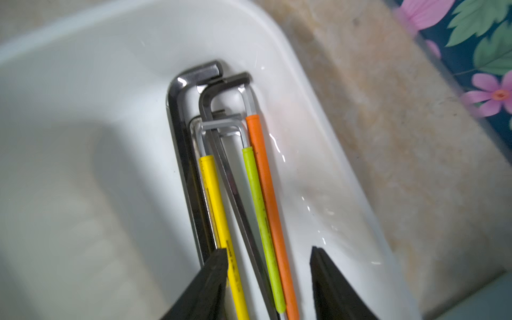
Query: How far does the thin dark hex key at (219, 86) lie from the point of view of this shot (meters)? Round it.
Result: 0.14m.
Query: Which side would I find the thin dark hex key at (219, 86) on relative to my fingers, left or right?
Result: Left.
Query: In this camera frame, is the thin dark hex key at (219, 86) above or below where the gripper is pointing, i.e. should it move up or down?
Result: Up.
